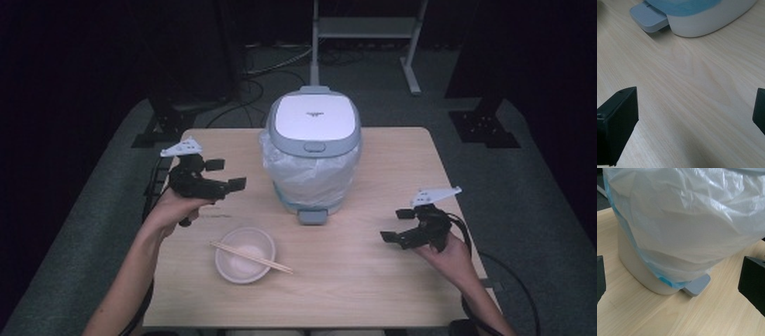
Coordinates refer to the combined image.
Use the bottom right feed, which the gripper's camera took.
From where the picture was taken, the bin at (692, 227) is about 0.15 m away.
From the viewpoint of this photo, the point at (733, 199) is 0.13 m away.
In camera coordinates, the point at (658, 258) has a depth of 0.21 m.
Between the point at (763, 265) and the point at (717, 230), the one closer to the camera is the point at (763, 265).
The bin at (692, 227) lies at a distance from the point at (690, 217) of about 0.01 m.
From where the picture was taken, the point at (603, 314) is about 0.24 m away.
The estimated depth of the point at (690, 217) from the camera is 0.14 m.
